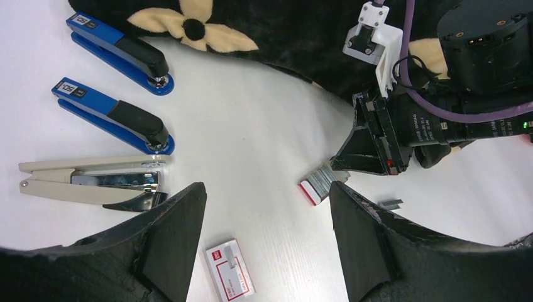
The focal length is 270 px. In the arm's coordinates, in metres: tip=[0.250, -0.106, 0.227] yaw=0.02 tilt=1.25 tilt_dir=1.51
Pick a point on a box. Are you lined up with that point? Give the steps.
Box: at (224, 256)
Spot straight below the gripper: (230, 225)
Gap right in the picture ~ -0.007 m
Gap up in the picture ~ -0.037 m
Picture right, in the arm's axes = (cos(yaw), sin(yaw)) = (cos(0.02), sin(0.02)) = (1.000, 0.020)
Picture up, in the arm's axes = (-sin(yaw), cos(yaw)) = (-0.020, 1.000)
Move = gap right * picture right + gap up * picture up = -0.007 * (1.000, 0.020) + (-0.037) * (-0.020, 1.000) = (-0.006, -0.037) m
Target = tip + move = (0.250, -0.106) + (-0.006, -0.037) = (0.244, -0.143) m
Length of the move = sqrt((-0.006)**2 + (-0.037)**2) = 0.037 m
Lined up (within 0.02 m)? 0.037 >= 0.02, so no
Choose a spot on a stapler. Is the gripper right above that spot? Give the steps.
Stapler: at (124, 51)
Spot straight below the gripper: (230, 225)
Gap right in the picture ~ -0.146 m
Gap up in the picture ~ 0.201 m
Picture right, in the arm's axes = (cos(yaw), sin(yaw)) = (cos(0.02), sin(0.02)) = (1.000, 0.020)
Picture up, in the arm's axes = (-sin(yaw), cos(yaw)) = (-0.020, 1.000)
Move = gap right * picture right + gap up * picture up = -0.146 * (1.000, 0.020) + 0.201 * (-0.020, 1.000) = (-0.150, 0.198) m
Target = tip + move = (0.250, -0.106) + (-0.150, 0.198) = (0.100, 0.092) m
Length of the move = sqrt((-0.150)**2 + 0.198**2) = 0.248 m
Lined up (within 0.02 m)? 0.248 >= 0.02, so no
